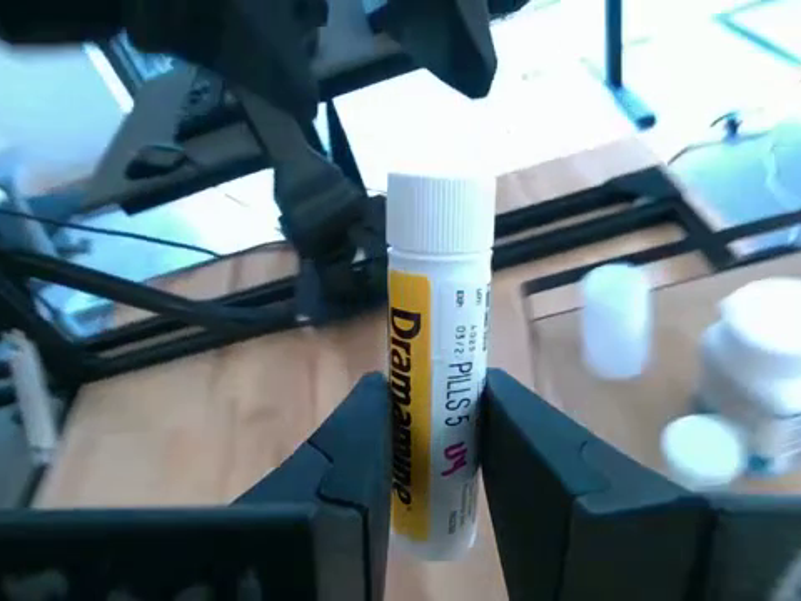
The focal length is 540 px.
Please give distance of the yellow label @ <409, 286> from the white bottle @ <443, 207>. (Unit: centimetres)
1.4
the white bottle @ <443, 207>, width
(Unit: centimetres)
1.7
